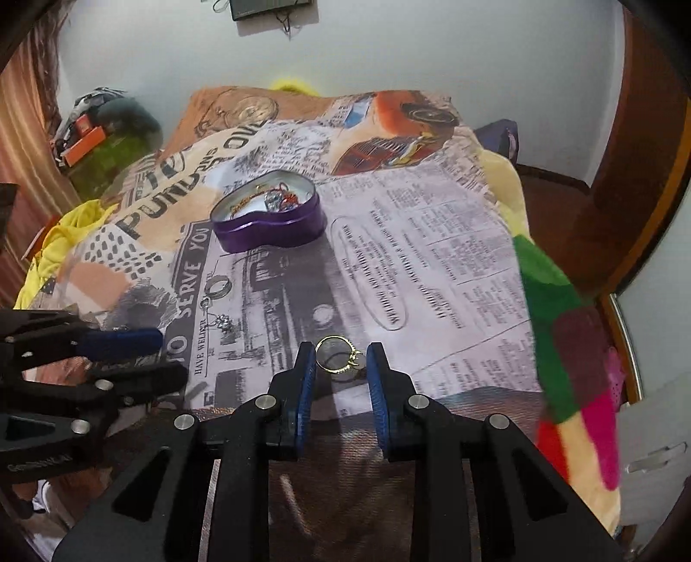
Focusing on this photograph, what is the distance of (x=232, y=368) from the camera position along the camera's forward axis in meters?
0.141

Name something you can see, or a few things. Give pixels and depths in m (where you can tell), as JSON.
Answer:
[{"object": "gold ring", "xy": [339, 355]}, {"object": "blanket", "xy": [432, 260], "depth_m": 0.188}]

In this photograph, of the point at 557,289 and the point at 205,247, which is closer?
the point at 557,289

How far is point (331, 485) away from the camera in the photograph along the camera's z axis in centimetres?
9.5

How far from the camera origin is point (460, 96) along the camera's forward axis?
1.022 m

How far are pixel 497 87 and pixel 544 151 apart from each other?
553 mm

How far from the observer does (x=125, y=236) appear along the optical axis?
8.34 inches

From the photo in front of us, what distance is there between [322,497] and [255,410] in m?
0.062

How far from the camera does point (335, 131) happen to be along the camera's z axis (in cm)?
34.6

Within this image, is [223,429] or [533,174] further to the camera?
[533,174]

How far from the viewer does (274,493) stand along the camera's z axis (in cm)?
9.0

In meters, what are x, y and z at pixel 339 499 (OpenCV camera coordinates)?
(0.001, 0.095, 0.091)

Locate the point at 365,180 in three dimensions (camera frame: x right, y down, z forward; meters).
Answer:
(0.031, -0.116, 0.276)

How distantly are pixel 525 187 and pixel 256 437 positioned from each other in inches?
70.37

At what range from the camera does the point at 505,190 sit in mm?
363

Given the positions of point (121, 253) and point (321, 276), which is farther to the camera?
point (121, 253)

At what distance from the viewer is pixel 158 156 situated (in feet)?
2.603

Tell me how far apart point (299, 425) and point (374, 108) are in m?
0.692
